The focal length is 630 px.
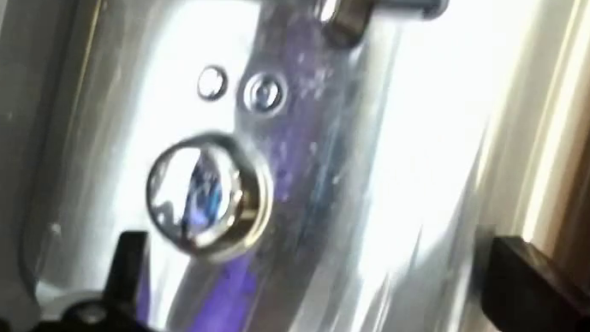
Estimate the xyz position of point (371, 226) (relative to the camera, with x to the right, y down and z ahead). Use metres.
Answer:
(0.022, 0.018, 0.189)

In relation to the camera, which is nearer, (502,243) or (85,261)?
(502,243)

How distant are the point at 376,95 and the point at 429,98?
0.048ft

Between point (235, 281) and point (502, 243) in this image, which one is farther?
point (235, 281)

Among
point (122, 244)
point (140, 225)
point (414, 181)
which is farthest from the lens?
point (140, 225)

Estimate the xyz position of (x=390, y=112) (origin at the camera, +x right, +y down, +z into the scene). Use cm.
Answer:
(2.7, -1.5, 18.8)

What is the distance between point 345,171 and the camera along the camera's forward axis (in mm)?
190

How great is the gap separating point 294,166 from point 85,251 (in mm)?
87

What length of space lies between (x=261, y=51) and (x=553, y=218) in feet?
0.322

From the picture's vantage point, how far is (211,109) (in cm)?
20.5

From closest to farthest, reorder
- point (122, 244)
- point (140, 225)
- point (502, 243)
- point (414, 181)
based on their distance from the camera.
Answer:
point (122, 244)
point (502, 243)
point (414, 181)
point (140, 225)

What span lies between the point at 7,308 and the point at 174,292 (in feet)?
0.348

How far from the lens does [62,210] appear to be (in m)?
0.230

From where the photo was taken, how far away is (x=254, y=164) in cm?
19.7

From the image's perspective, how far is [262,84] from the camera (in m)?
0.200

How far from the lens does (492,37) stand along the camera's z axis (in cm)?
18.3

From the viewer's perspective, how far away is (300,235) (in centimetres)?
19.2

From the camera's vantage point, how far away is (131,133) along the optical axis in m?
0.217

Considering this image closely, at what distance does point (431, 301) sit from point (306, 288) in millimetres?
36

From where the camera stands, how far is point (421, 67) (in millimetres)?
186

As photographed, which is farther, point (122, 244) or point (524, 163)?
point (524, 163)

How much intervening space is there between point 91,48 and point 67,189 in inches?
2.13

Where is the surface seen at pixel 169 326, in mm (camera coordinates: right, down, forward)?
(-41, 53, 203)
